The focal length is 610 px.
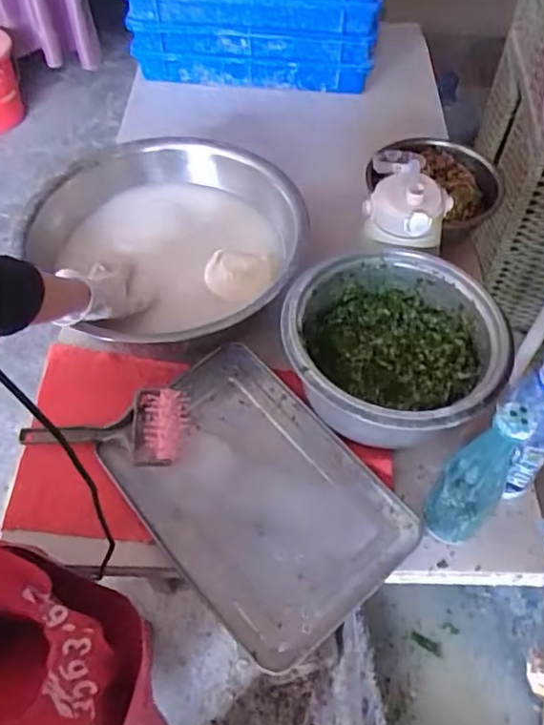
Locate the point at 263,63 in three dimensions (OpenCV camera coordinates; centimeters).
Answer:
(-1.6, -57.4, 115.6)

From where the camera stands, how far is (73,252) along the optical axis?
0.81m

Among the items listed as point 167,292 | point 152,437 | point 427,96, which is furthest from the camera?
point 427,96

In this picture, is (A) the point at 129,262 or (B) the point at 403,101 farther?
(B) the point at 403,101

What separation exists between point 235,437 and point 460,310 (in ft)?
1.05

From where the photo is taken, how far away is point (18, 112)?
2.45m

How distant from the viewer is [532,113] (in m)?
1.35

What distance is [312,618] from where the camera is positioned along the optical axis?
2.014 ft

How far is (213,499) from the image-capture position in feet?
2.28

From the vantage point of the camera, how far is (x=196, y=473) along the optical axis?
71.1cm

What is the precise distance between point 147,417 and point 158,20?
81.2 centimetres

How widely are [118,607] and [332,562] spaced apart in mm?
248

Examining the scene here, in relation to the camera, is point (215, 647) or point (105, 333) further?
point (215, 647)

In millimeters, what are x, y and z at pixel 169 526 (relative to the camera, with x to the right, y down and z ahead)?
(-114, 181, 672)

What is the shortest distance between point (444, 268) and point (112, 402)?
1.488ft

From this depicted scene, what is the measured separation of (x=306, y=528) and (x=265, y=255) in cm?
39.0

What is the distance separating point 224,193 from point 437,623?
2.333 ft

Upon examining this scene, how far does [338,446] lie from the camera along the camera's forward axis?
2.361 ft

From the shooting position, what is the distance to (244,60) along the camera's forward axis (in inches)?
45.52

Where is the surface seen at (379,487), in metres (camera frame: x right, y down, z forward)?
(0.123, 0.144, 0.695)

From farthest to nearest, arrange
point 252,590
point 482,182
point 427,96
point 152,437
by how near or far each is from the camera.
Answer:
1. point 427,96
2. point 482,182
3. point 152,437
4. point 252,590

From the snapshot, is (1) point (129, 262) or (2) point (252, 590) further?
(1) point (129, 262)

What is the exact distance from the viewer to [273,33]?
1103 millimetres
